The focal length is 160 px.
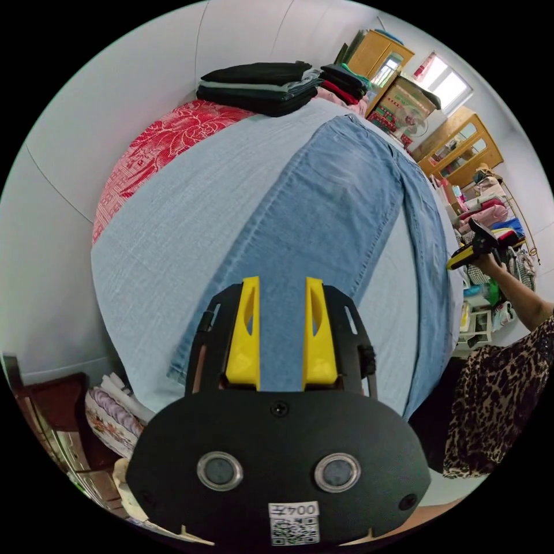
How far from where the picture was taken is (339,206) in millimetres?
275

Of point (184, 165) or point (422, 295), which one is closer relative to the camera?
point (184, 165)

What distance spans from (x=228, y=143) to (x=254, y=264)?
10.94 inches

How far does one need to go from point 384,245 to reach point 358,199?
107mm

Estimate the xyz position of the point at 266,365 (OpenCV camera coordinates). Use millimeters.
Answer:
(-17, 108, 195)

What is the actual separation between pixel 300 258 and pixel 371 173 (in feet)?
1.17

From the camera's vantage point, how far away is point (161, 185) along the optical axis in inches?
8.20

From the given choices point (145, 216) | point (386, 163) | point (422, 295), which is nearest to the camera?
point (145, 216)

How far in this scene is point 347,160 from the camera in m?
0.33

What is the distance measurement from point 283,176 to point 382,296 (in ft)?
0.94

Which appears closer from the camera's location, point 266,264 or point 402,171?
point 266,264

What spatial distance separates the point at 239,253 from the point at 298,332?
5.29 inches

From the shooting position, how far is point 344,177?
298 mm

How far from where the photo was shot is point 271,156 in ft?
0.90

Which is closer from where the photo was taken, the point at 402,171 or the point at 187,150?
the point at 187,150

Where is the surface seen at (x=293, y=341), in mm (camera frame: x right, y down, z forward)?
(19, 80, 210)

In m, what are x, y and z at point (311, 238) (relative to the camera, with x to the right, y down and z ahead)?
(0.050, -0.068, 0.249)

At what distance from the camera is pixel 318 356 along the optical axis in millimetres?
68

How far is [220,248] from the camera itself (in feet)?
0.70

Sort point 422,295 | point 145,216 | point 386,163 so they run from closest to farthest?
point 145,216
point 422,295
point 386,163

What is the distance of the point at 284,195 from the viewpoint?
25.5 centimetres

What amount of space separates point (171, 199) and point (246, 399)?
0.29m

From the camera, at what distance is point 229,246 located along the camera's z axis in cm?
21.7
